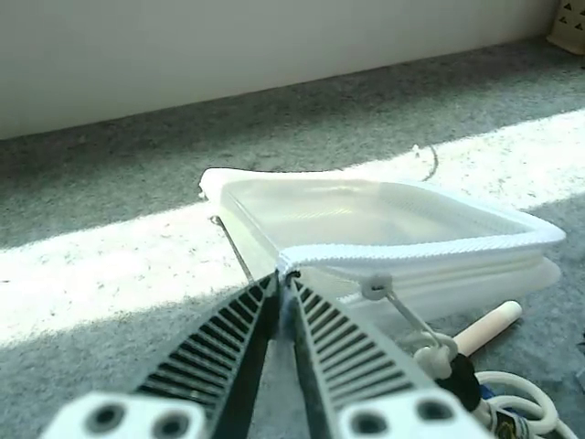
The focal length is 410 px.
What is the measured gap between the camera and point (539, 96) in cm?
45.3

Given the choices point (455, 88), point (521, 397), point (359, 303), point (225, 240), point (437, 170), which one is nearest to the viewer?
point (359, 303)

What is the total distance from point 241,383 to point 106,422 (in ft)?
0.096

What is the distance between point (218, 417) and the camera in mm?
77

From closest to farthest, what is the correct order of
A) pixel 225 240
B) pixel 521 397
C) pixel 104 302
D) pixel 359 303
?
pixel 359 303
pixel 521 397
pixel 104 302
pixel 225 240

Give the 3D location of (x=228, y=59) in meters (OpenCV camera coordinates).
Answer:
(-0.071, -0.172, 0.452)

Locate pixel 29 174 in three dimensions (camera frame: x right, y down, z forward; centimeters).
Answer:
(-24.6, -4.1, 38.7)

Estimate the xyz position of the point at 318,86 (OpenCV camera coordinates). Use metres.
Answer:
(0.030, -0.157, 0.492)

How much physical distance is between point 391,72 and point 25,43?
390mm

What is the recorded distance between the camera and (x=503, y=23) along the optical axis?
1.755ft

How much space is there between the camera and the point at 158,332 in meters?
0.258

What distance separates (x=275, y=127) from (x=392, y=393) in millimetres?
374

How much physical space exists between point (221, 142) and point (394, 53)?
0.255 meters

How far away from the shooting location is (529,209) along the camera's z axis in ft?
1.064

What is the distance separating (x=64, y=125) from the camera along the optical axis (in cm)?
44.3

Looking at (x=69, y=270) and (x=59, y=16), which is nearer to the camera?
(x=69, y=270)

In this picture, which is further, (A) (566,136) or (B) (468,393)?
(A) (566,136)

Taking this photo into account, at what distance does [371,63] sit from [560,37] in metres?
0.260

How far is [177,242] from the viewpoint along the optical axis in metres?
0.315

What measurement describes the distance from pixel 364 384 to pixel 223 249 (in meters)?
0.233

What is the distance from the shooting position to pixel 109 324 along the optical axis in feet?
0.869

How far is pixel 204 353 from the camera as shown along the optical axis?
0.310 feet

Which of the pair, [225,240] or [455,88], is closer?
[225,240]
